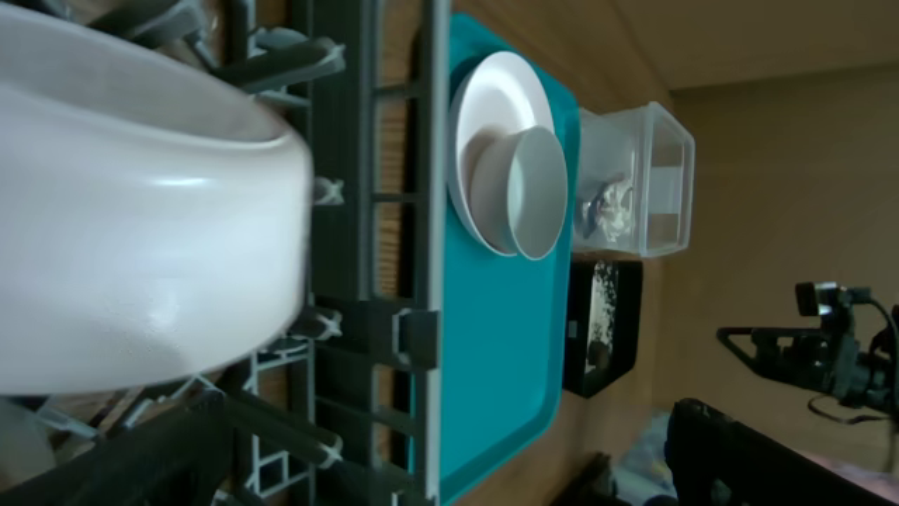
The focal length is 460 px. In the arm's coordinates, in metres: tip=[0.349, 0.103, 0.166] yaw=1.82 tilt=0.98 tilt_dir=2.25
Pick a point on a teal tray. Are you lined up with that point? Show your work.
Teal tray: pixel (503, 293)
Where the gripper would land, going straight down: (124, 302)
Offset right in the picture ≈ 0.340 m
Offset up in the picture ≈ -0.045 m
Picture right, in the arm's axes = (cos(yaw), sin(yaw)) = (cos(1.82), sin(1.82)) = (-0.247, 0.969)
Picture up, in the arm's axes = (-sin(yaw), cos(yaw)) = (-0.969, -0.247)
Move = offset right * picture right + offset up * picture up = 0.340 * (-0.247, 0.969) + (-0.045) * (-0.969, -0.247) = (-0.040, 0.341) m
Goal = tip + move = (0.349, 0.103) + (-0.040, 0.341) = (0.309, 0.444) m
Distance to move = sqrt((-0.040)^2 + 0.341^2) = 0.343 m
Lined up (within 0.02 m)? 0.343 >= 0.02, so no
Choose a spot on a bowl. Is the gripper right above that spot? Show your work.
Bowl: pixel (535, 173)
Where the gripper would land, going straight down: (124, 302)
Offset right in the picture ≈ 0.350 m
Offset up in the picture ≈ 0.078 m
Picture right, in the arm's axes = (cos(yaw), sin(yaw)) = (cos(1.82), sin(1.82)) = (-0.247, 0.969)
Picture up, in the arm's axes = (-sin(yaw), cos(yaw)) = (-0.969, -0.247)
Move = offset right * picture right + offset up * picture up = 0.350 * (-0.247, 0.969) + 0.078 * (-0.969, -0.247) = (-0.162, 0.320) m
Goal = tip + move = (0.349, 0.103) + (-0.162, 0.320) = (0.187, 0.423) m
Distance to move = sqrt((-0.162)^2 + 0.320^2) = 0.359 m
Lined up (within 0.02 m)? 0.359 >= 0.02, so no
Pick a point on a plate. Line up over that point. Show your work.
Plate: pixel (500, 103)
Where the gripper would land, going straight down: (124, 302)
Offset right in the picture ≈ 0.310 m
Offset up in the picture ≈ 0.142 m
Picture right, in the arm's axes = (cos(yaw), sin(yaw)) = (cos(1.82), sin(1.82)) = (-0.247, 0.969)
Picture up, in the arm's axes = (-sin(yaw), cos(yaw)) = (-0.969, -0.247)
Move = offset right * picture right + offset up * picture up = 0.310 * (-0.247, 0.969) + 0.142 * (-0.969, -0.247) = (-0.214, 0.265) m
Goal = tip + move = (0.349, 0.103) + (-0.214, 0.265) = (0.135, 0.368) m
Distance to move = sqrt((-0.214)^2 + 0.265^2) = 0.341 m
Lined up to begin with (within 0.02 m)? 0.341 >= 0.02, so no
